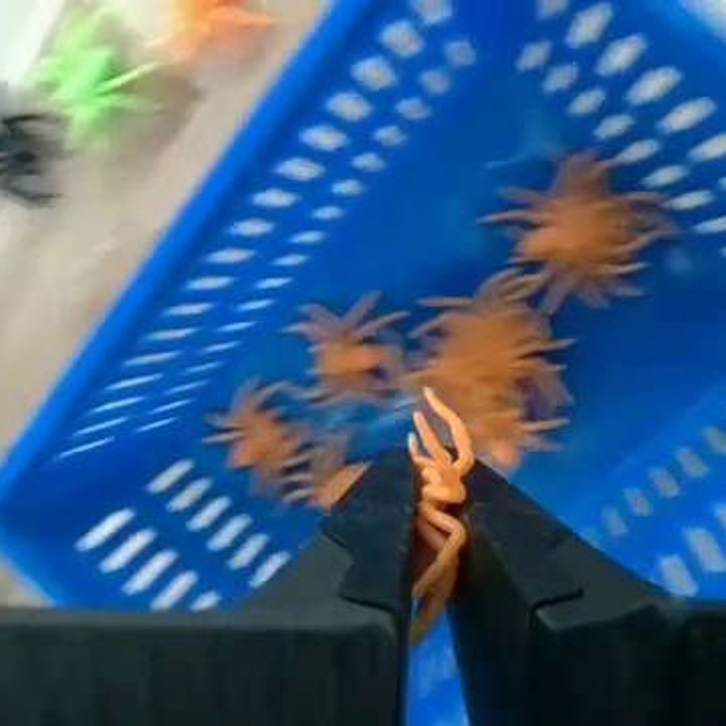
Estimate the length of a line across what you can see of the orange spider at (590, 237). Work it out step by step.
True size ≈ 3.0 cm
Endpoints: (553, 184), (631, 295)
Apparent size = √((631 - 553)² + (295 - 184)²) = 136 px
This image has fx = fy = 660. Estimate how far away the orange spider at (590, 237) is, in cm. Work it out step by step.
Depth = focal length · true size / apparent size = 660 · 3.0 / 136 = 14.6 cm
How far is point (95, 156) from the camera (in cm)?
17.0
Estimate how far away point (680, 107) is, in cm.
10.1
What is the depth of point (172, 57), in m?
0.159
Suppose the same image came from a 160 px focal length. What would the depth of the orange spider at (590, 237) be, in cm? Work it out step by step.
Depth = focal length · true size / apparent size = 160 · 3.0 / 136 = 3.5 cm
